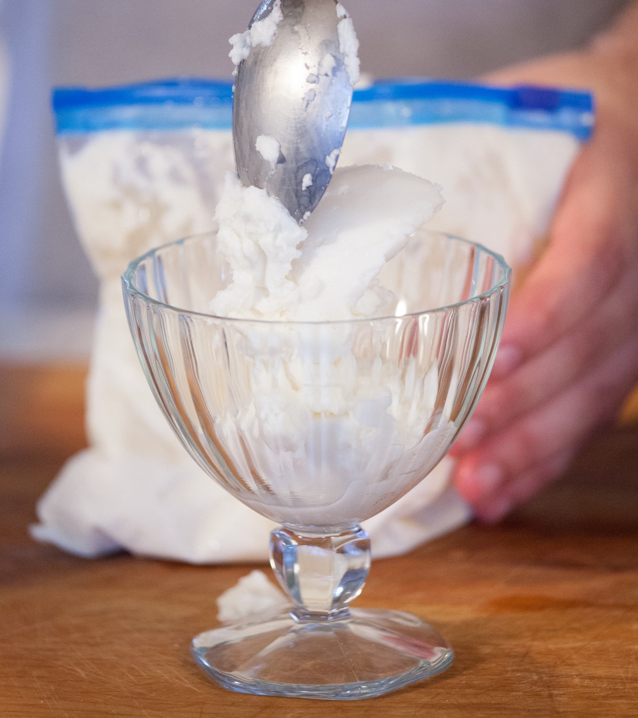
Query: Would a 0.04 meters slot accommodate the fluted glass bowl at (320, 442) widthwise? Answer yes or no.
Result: no
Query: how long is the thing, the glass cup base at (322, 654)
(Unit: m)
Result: approx. 0.068 meters
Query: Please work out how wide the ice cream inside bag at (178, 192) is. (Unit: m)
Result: approx. 0.192 meters
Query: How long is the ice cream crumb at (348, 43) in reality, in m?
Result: approx. 0.020 meters
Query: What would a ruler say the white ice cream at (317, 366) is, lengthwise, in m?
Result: approx. 0.086 meters
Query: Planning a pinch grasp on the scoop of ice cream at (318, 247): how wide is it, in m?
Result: approx. 0.063 meters
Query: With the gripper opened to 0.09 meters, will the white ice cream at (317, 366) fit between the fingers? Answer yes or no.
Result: yes
